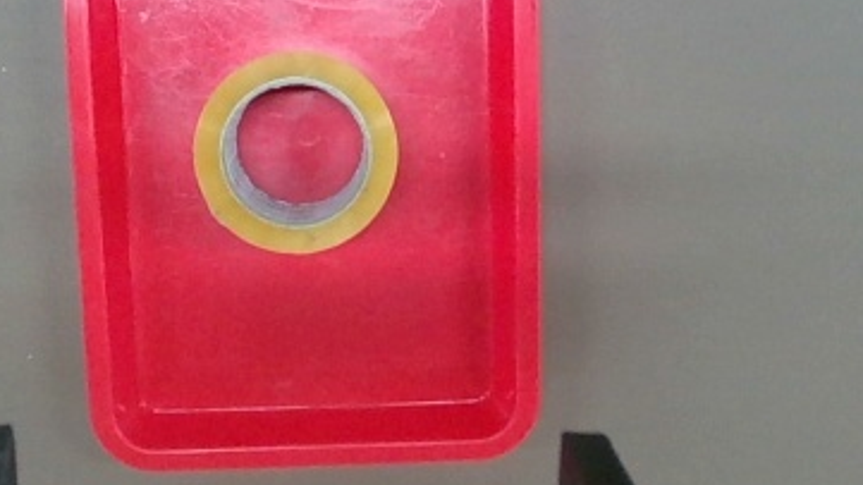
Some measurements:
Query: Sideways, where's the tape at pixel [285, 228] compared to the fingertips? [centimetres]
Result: left by 2.5 cm
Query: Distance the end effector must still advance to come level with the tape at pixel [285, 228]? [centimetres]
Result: 33.9 cm
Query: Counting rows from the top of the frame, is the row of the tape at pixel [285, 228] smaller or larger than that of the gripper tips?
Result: smaller
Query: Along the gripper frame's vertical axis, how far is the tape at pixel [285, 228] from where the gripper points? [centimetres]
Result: down by 3.9 cm
